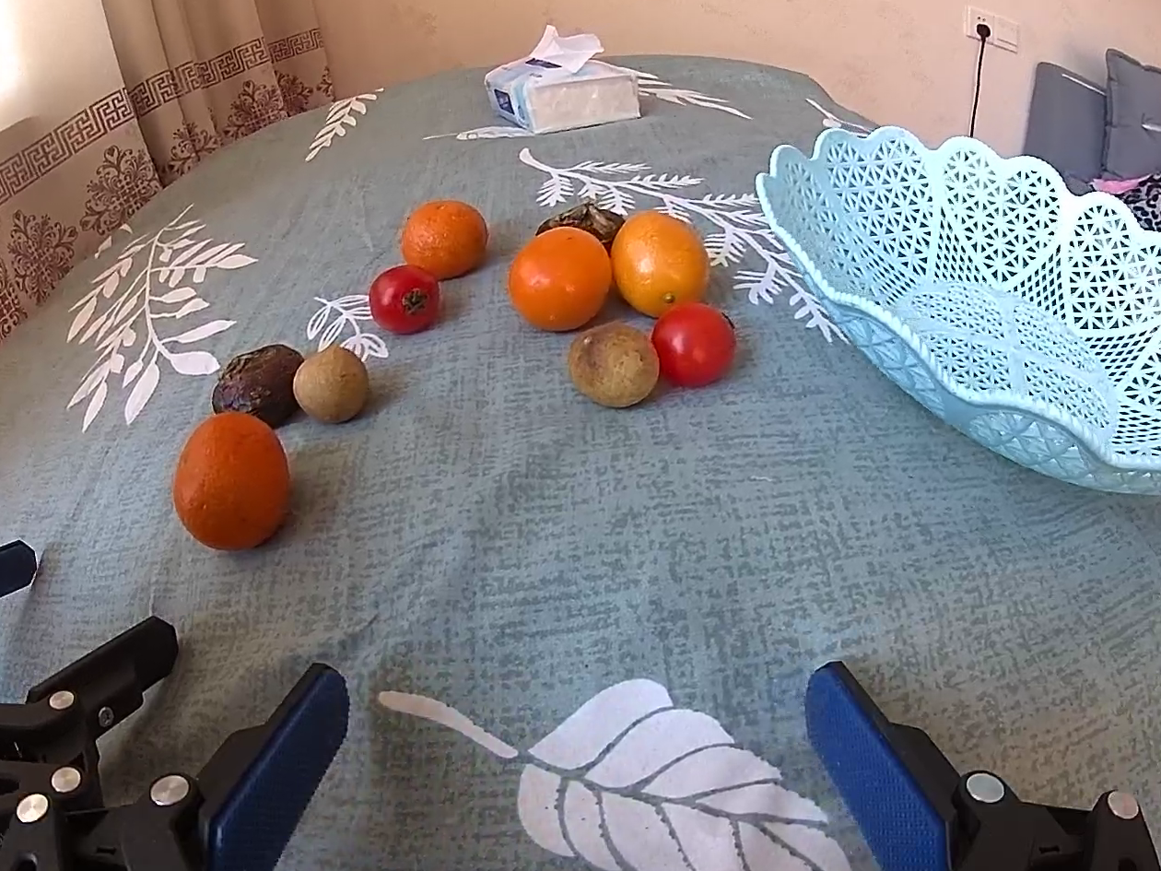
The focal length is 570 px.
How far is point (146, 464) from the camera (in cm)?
18.1
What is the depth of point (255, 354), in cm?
18.4
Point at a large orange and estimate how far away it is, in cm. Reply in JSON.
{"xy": [231, 483], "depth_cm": 13.2}
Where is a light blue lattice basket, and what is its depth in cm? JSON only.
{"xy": [947, 245], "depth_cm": 19.9}
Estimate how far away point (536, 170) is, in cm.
30.9
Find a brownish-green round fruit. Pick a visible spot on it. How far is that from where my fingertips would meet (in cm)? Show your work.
Where the fingertips would meet: pixel (574, 669), depth: about 12.9 cm
Brownish-green round fruit: pixel (610, 362), depth: about 15.9 cm
Forward = object depth - fingertip depth = 15.9 - 12.9 = 3.0 cm
Right of the fingertips: about 1.1 cm
Down from the fingertips: about -7.9 cm
Straight-line distance = sqrt(forward^2 + right^2 + down^2) = sqrt(3.0^2 + 1.1^2 + (-7.9)^2) = 8.5 cm
